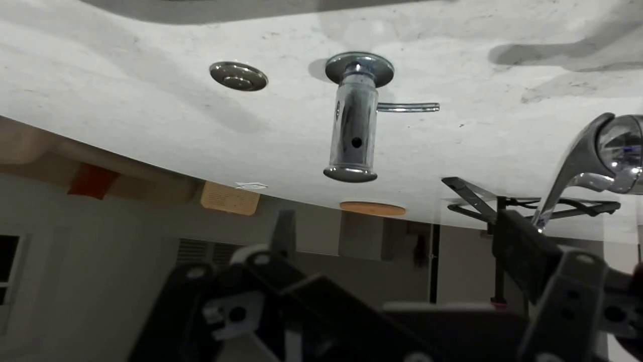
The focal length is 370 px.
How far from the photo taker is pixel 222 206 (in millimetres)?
2838

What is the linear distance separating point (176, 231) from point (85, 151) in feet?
7.035

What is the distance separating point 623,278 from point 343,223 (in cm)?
651.5

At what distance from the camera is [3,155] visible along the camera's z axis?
2.957m

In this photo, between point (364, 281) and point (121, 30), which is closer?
point (121, 30)

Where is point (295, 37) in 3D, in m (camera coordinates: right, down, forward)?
(-0.018, -0.094, 0.239)

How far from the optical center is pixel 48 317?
438.6cm

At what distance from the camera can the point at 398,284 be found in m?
6.713

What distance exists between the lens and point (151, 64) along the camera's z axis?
300 mm

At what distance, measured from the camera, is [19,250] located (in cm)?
424.0

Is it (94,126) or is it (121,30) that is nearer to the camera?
(121,30)

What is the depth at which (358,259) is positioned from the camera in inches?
266.90

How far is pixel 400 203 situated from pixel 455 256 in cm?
476.3

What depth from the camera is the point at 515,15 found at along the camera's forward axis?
0.642ft

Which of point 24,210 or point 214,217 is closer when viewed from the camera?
point 24,210

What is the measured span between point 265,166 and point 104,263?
5098 mm

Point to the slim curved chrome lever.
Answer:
[580, 153]

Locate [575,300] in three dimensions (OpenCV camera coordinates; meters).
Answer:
(0.062, 0.029, 0.090)
